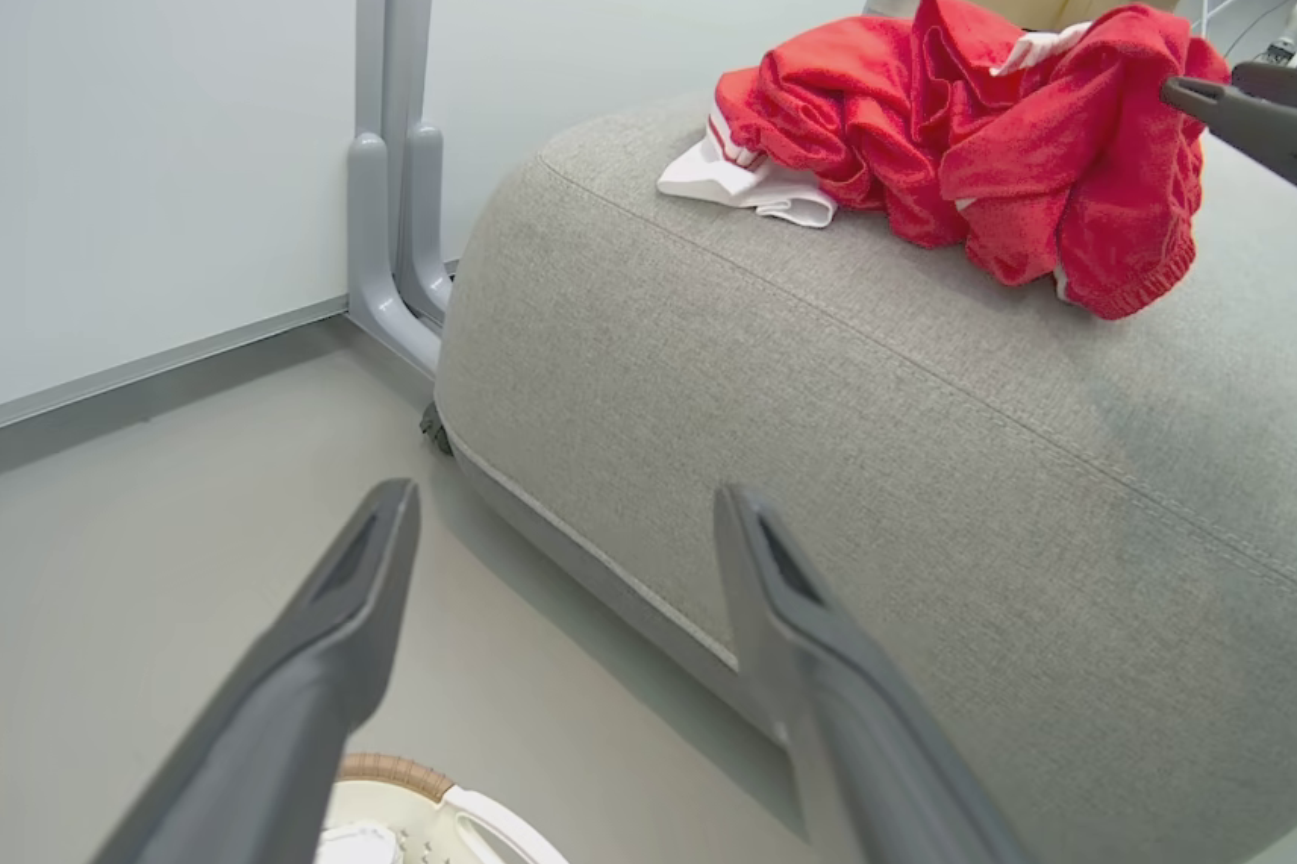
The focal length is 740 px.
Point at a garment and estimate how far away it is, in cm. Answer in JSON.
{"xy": [1032, 165], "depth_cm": 33.5}
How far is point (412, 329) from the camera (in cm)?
76.0
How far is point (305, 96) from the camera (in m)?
0.624
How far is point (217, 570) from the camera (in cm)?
61.6
